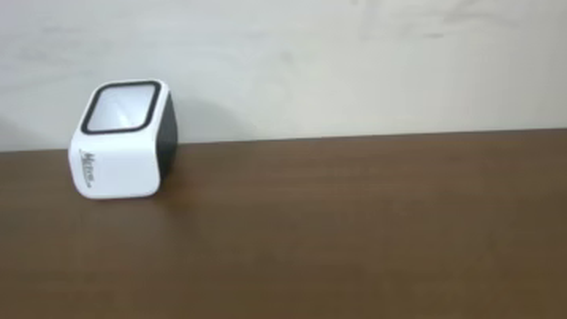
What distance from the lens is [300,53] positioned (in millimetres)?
594

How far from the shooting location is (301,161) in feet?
1.903

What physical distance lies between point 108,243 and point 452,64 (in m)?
0.405

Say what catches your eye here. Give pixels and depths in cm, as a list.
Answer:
- scanner (121, 140): 52.0 cm

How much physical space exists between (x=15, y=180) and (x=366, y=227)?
42.5cm

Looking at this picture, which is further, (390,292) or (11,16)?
(11,16)

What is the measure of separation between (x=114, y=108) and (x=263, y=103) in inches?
6.62

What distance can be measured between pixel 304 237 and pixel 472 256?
14.0cm

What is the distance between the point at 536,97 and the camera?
577 mm

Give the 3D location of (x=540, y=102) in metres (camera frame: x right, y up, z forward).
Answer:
(0.296, 0.066, 0.578)

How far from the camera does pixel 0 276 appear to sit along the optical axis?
1.440 feet

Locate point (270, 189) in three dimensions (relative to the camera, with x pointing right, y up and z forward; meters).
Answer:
(-0.013, -0.031, 0.525)

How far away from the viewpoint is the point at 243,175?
0.562m

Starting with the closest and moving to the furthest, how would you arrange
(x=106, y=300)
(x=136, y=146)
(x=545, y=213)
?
(x=106, y=300) < (x=545, y=213) < (x=136, y=146)

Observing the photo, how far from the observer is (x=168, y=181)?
569 mm

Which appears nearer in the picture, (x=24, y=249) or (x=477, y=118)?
(x=24, y=249)

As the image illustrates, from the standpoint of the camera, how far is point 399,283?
1.216 feet

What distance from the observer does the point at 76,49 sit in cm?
62.9
